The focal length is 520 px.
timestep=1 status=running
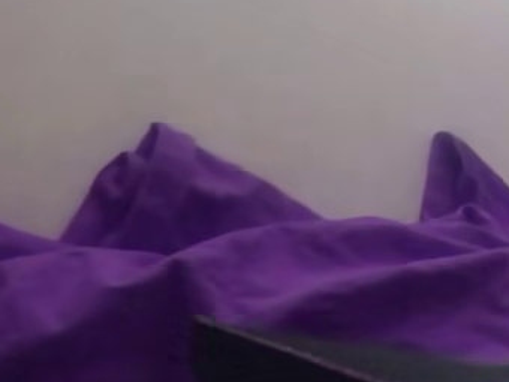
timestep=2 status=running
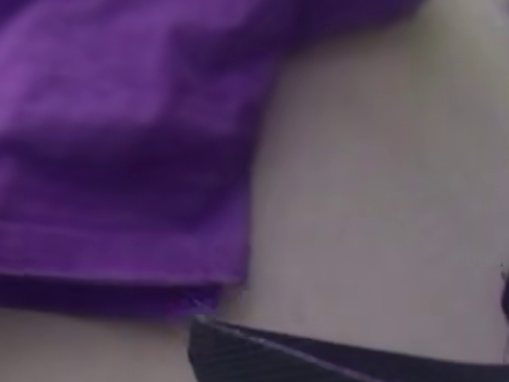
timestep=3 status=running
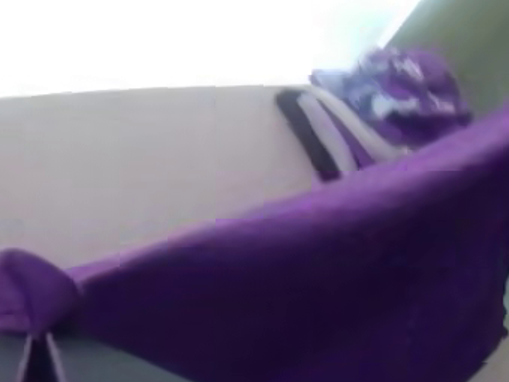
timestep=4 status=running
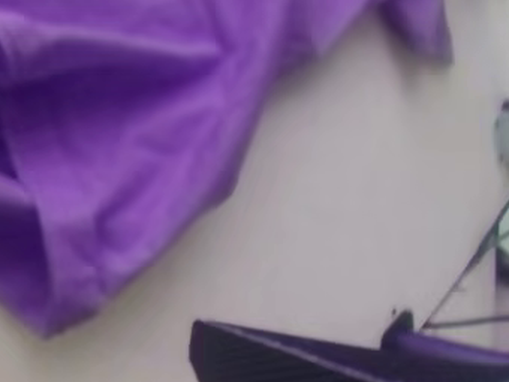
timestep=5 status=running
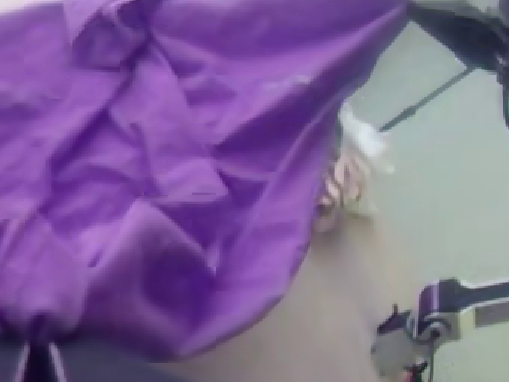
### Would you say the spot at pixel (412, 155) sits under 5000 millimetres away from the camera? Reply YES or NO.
YES

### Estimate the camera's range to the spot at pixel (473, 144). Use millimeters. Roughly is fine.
around 1906 millimetres

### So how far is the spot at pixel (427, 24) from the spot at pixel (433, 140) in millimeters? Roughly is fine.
around 1630 millimetres

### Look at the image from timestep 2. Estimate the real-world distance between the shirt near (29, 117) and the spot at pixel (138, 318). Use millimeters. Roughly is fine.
around 107 millimetres

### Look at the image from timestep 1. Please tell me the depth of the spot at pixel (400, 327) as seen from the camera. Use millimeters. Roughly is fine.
around 238 millimetres

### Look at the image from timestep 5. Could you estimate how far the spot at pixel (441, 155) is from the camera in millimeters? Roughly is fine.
around 1986 millimetres

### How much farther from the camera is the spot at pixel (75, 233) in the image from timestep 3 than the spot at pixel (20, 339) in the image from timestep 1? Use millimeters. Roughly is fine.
264 millimetres

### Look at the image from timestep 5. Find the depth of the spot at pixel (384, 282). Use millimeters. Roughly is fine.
around 837 millimetres

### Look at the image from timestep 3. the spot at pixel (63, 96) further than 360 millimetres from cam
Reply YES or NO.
YES

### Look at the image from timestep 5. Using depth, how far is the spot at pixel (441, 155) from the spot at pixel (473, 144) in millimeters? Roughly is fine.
around 149 millimetres

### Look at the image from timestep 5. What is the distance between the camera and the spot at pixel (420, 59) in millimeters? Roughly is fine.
around 1962 millimetres

